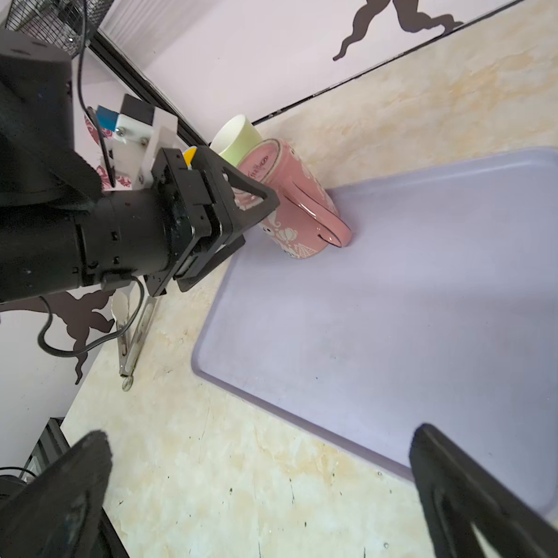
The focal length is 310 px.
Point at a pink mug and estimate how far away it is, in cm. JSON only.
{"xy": [304, 225], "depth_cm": 36.0}
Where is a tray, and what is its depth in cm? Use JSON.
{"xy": [375, 338], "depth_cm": 29.3}
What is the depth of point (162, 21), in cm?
65.8
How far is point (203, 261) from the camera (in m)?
0.24
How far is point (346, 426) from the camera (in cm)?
27.3
